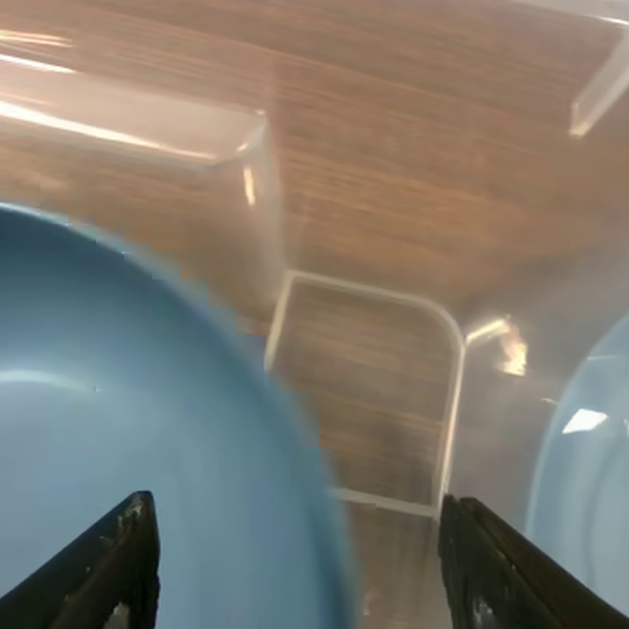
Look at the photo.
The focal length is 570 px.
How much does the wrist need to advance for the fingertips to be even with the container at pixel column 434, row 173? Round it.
It's 0.16 m.
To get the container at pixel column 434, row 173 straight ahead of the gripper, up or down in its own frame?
You'd move up.
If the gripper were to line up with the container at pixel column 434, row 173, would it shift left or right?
Confirmed: right.
